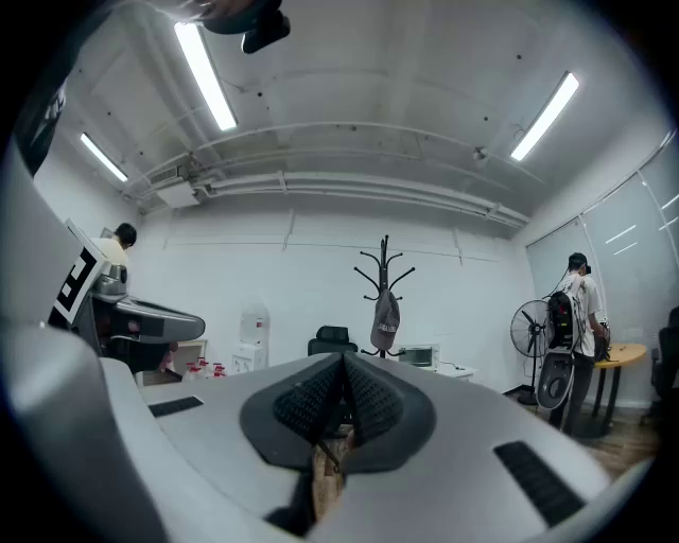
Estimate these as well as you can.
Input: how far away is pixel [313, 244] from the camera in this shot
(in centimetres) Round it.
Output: Around 217 cm.
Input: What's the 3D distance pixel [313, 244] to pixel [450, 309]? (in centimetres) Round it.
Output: Around 206 cm.
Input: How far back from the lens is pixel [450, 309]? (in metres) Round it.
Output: Around 1.87 m.
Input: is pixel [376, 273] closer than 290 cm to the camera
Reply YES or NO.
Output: YES.
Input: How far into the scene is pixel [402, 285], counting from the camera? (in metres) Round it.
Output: Around 1.98 m.
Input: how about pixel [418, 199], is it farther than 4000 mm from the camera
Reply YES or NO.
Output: NO.
